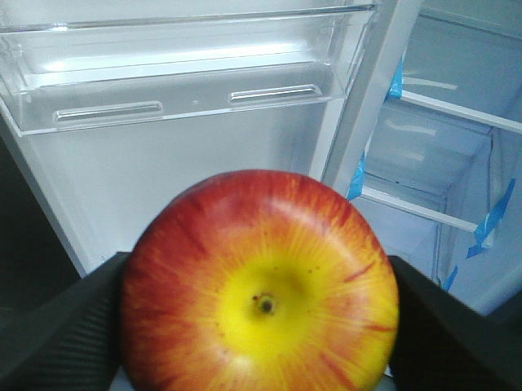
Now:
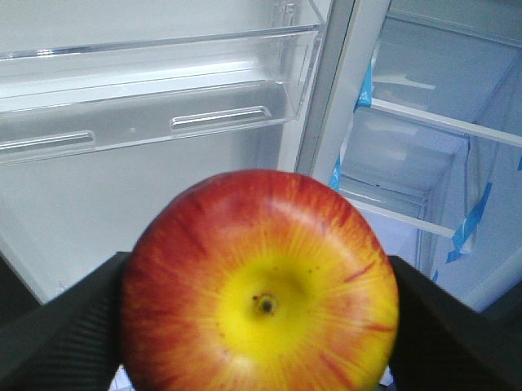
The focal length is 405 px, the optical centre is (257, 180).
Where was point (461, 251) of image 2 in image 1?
[482, 245]
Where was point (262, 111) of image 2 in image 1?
[312, 89]
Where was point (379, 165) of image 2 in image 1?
[400, 162]
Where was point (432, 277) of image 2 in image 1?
[451, 272]
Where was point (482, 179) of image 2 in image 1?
[505, 175]
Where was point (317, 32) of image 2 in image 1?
[373, 12]
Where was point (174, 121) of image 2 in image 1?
[232, 96]
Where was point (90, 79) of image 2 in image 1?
[154, 55]
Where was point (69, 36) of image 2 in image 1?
[139, 13]
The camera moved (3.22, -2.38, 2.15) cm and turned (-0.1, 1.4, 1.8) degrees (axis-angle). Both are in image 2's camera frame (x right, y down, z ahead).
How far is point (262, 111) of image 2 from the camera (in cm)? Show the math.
Same point in image 1: (312, 89)
Lens distortion: small
Corrected for the turn = (312, 89) rotated by (0.1, -1.4, -1.8) degrees = (299, 87)
Shift in x = 299 − 262 = 37 px
Pixels from centre = 299 − 257 = 42 px
Depth = (focal length × move right − pixels from centre × move ahead) ÷ shift = (405 × 3.22 − 42 × 2.15) ÷ 37 = (1304.1 − 90.3) ÷ 37 = 1213.8 ÷ 37 = 32.8 cm
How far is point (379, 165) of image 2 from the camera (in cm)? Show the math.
Same point in image 1: (400, 162)
Lens distortion: small
Corrected for the turn = (400, 162) rotated by (0.1, -1.4, -1.8) degrees = (388, 157)
Shift in x = 388 − 379 = 9 px, too small to triangulate
Estimated depth ≈ 113.0 cm
